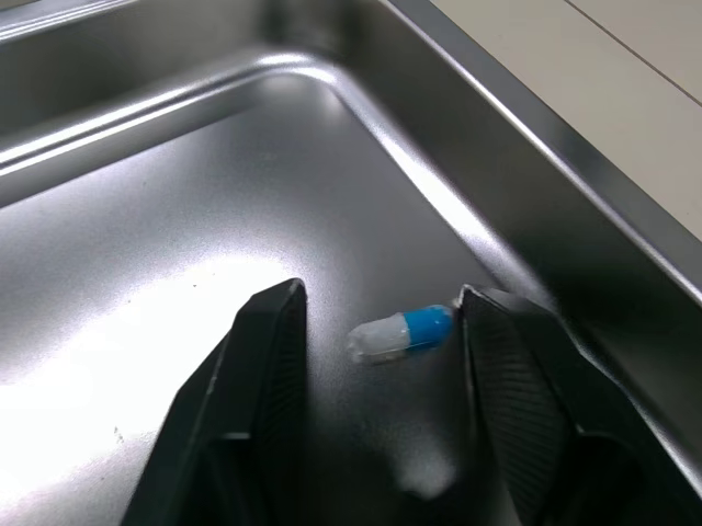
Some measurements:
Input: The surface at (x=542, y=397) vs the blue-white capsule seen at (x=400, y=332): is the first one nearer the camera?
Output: yes
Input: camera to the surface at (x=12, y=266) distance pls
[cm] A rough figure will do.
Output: 11 centimetres
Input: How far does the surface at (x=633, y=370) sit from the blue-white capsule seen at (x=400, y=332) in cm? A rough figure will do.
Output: 5 centimetres
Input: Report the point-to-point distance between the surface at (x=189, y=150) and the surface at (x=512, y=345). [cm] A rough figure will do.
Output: 10 centimetres
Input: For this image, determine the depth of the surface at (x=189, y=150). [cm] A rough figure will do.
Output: 12 centimetres
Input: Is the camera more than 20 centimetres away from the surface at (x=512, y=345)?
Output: no
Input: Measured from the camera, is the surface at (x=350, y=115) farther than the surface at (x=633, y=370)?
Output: yes
